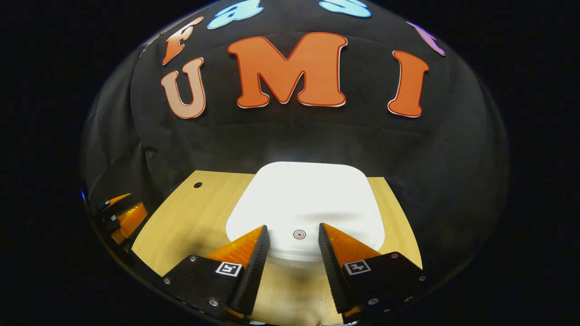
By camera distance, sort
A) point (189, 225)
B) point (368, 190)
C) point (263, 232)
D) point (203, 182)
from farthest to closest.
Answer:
point (203, 182) > point (189, 225) > point (368, 190) > point (263, 232)

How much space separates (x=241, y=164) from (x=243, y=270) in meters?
0.611

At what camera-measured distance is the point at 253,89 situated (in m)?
0.366

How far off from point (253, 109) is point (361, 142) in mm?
387

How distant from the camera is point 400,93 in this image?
0.288m

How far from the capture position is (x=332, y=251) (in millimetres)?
88

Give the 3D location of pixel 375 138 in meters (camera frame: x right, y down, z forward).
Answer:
(0.294, -0.114, 0.436)

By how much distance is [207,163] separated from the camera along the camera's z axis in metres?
0.661

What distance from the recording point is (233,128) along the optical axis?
1.610 feet

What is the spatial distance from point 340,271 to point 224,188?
0.641m

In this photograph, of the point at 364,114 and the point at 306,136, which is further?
the point at 306,136

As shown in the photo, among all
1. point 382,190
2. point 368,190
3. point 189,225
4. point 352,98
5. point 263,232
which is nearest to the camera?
point 263,232

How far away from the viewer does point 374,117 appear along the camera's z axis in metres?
0.378

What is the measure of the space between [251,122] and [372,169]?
52.2 cm

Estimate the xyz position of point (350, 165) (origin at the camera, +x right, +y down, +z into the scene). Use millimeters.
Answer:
(233, -12, 546)

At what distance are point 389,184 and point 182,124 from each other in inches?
40.82

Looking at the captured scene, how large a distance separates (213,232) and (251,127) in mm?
443

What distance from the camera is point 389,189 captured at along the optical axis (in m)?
0.538

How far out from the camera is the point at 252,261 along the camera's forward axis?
0.077 metres

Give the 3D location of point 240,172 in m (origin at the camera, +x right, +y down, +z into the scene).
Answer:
(-0.246, 0.026, 0.677)

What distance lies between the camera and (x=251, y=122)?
464 millimetres

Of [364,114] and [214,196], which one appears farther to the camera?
[214,196]

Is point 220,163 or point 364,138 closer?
point 364,138
